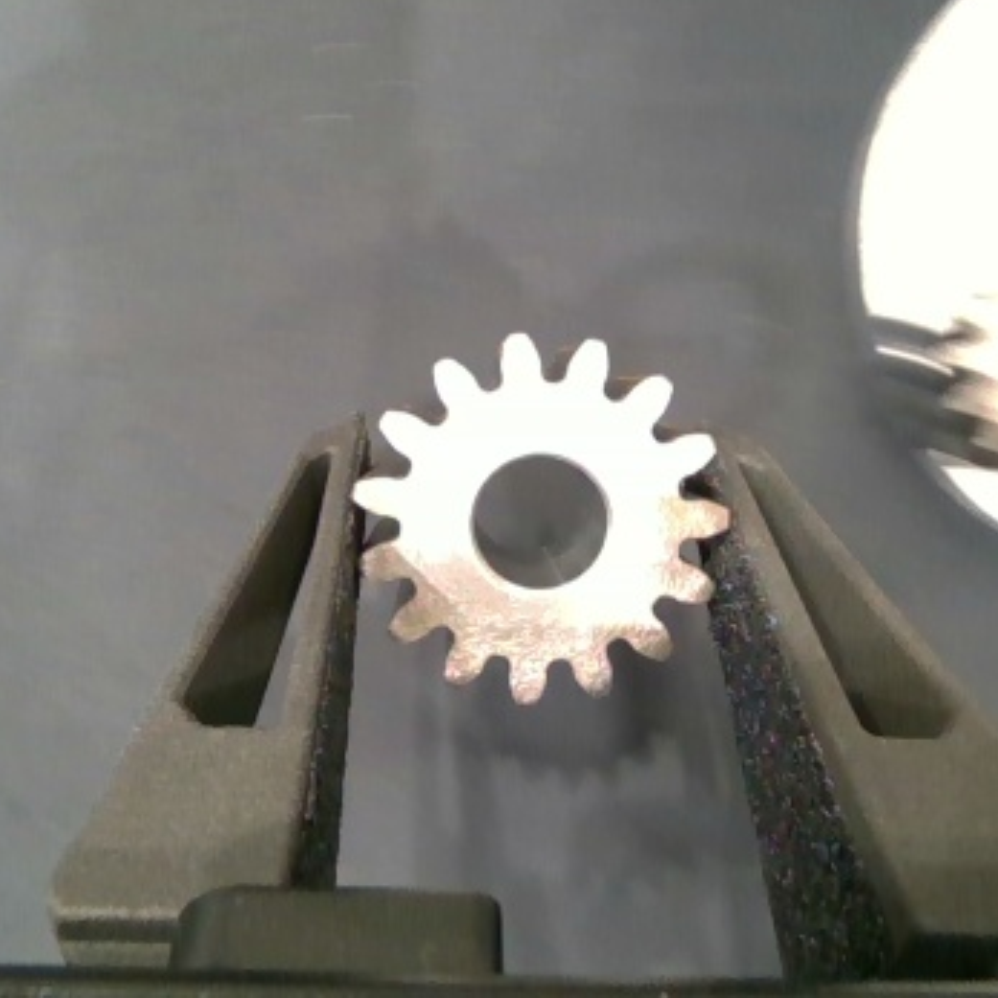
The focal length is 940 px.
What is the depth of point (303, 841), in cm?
6.9
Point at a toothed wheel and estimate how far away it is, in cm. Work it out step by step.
Location: (536, 418)
Edge pixels: (518, 334), (560, 659)
Size in the image = sqrt((560 - 518)^2 + (659 - 334)^2) = 328 px
True size: about 3.7 cm
Depth = focal length * true size / size in the image = 940 * 3.7 / 328 = 10.6 cm
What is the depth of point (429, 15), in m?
0.186
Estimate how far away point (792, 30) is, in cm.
18.8
